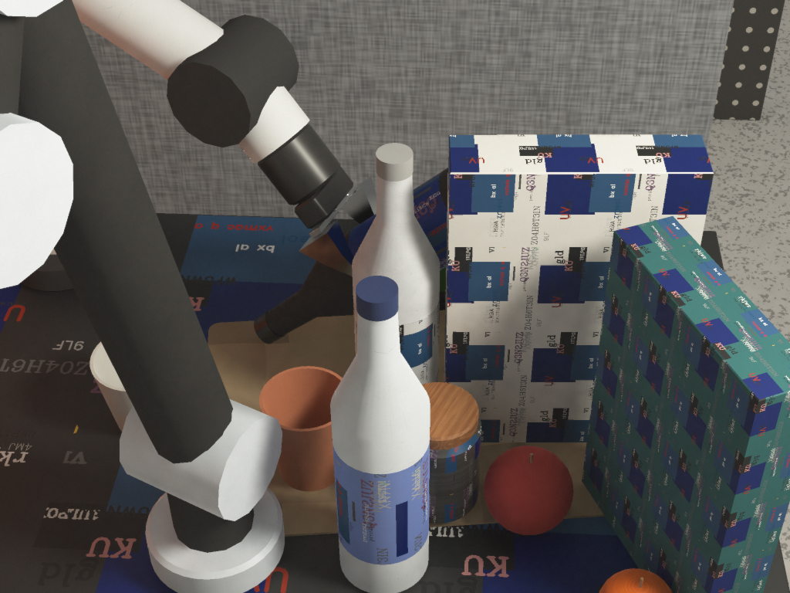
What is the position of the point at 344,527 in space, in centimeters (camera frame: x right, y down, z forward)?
(-4.1, 18.7, 101.7)

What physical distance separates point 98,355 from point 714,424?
0.58m

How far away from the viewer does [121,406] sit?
1148 millimetres

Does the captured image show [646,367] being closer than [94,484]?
Yes

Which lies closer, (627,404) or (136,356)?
(136,356)

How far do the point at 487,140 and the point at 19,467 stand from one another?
1.738 ft

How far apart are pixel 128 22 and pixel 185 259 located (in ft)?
1.14

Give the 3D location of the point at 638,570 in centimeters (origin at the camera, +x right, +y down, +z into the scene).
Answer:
(19.4, 21.8, 100.2)

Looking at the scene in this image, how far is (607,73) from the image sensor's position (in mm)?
1493

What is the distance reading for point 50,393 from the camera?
1.24 m

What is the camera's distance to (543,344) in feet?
3.59

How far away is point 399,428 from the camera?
92.8 cm

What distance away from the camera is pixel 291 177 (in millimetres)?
1141

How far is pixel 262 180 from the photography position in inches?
64.14

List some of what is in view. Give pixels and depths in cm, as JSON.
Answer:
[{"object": "box", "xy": [548, 263], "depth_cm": 103.6}, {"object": "bottle", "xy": [381, 452], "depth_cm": 93.5}]

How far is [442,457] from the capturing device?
41.06 inches

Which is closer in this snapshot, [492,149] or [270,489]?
[492,149]

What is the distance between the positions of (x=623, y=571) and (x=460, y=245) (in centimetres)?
29.2
